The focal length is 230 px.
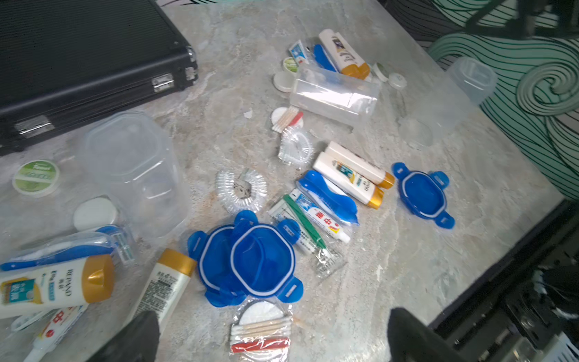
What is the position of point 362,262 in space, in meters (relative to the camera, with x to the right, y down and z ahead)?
(0.104, 0.111, 0.347)

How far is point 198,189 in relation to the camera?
0.324 m

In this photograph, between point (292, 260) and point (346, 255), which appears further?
point (346, 255)

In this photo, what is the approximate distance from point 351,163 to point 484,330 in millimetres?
288

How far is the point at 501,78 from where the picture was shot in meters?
0.626

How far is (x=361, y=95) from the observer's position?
404mm

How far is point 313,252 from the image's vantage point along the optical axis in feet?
1.080

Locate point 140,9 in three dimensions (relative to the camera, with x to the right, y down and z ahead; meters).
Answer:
(-0.239, -0.257, 0.358)

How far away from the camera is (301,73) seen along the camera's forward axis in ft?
1.362

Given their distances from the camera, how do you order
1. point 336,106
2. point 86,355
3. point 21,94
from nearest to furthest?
1. point 86,355
2. point 21,94
3. point 336,106

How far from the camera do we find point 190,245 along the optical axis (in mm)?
281

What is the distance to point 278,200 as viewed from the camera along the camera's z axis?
13.87 inches

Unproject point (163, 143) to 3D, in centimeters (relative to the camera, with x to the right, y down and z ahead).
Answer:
(-10.9, -3.0, 19.3)

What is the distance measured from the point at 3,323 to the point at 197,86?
14.55 inches

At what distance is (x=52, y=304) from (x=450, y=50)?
94.2cm

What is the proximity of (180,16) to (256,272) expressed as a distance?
1.634 feet

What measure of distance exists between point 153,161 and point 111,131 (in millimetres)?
44

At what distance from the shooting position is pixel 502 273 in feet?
1.331

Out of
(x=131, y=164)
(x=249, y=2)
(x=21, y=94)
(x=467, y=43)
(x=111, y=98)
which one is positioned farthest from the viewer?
(x=467, y=43)

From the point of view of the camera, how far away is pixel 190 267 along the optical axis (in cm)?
26.4

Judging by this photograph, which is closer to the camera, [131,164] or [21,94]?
[131,164]

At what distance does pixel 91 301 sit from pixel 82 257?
43mm

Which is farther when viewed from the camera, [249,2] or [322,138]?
[249,2]
